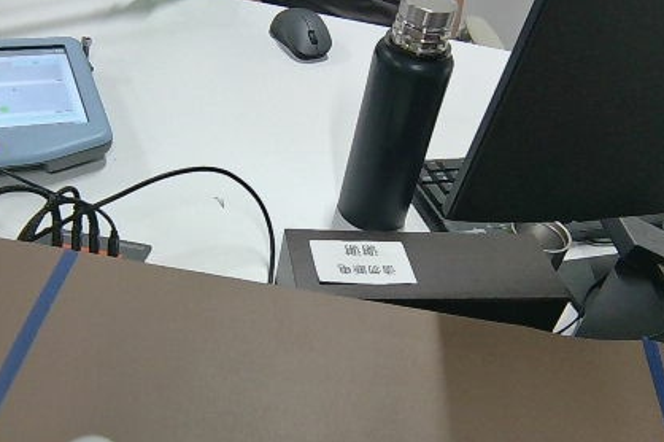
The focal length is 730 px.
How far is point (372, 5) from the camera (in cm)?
129.8
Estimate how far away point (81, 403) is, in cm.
40.3
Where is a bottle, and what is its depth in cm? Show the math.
Pixel: (412, 64)
Edge pixels: (362, 99), (434, 121)
Size in pixels = sqrt((434 - 362)^2 + (121 - 99)^2) = 75 px
Physical size: about 6.6 cm
Depth = focal length * physical size / size in pixels = 730 * 6.6 / 75 = 64.2 cm
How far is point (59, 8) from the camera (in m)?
0.960
